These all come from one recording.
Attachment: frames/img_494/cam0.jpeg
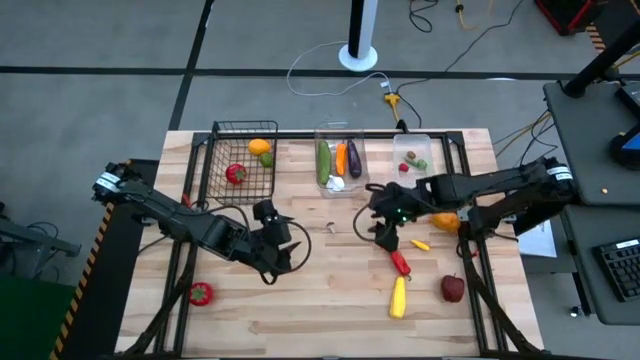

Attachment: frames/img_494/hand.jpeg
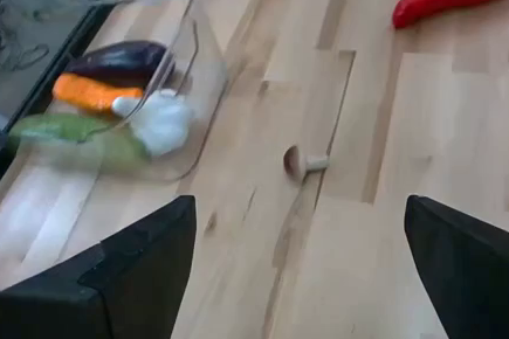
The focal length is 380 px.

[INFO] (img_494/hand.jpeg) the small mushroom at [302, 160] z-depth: 30.2 centimeters
